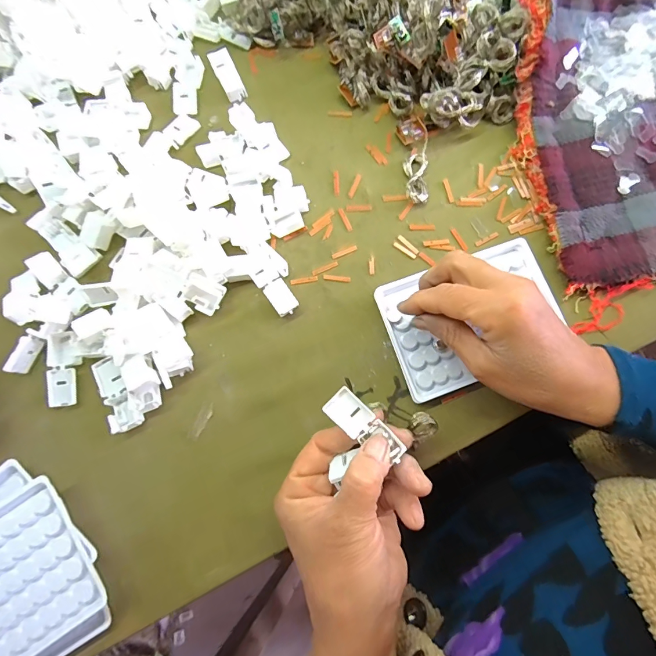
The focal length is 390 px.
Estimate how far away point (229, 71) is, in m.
0.35
